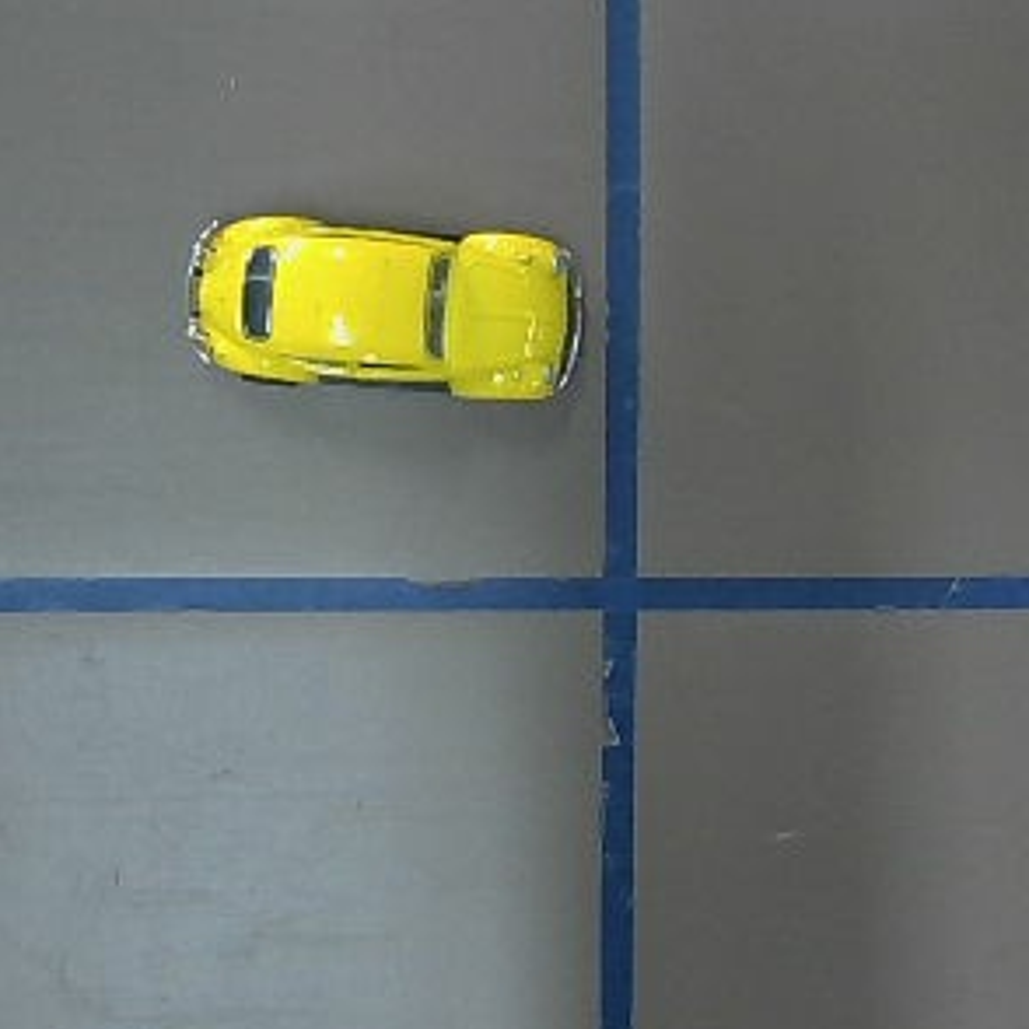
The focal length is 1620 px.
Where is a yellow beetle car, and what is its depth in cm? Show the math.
Location: (299, 299)
Opposite edges: (192, 291), (579, 321)
Apparent size = sqrt((579 - 192)^2 + (321 - 291)^2) = 388 px
Physical size: about 11.2 cm
Distance = focal length * physical size / apparent size = 1620 * 11.2 / 388 = 46.8 cm
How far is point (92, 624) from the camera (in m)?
0.491
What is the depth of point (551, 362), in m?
0.467
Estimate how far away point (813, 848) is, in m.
0.499
